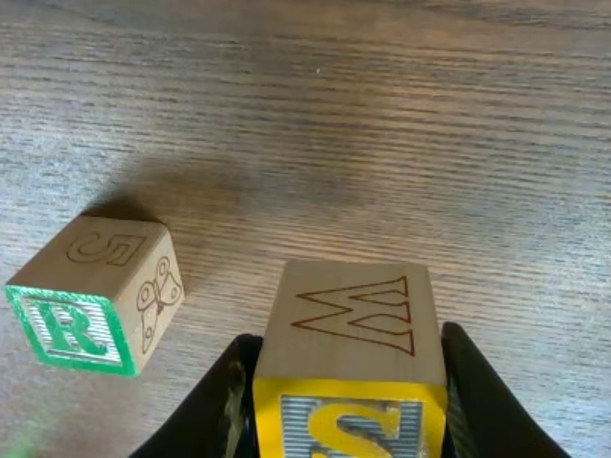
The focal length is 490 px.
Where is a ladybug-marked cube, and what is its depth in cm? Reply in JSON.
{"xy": [96, 293], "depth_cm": 11.8}
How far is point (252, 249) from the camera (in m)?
0.141
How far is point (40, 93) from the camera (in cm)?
12.6
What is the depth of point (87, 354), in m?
0.130
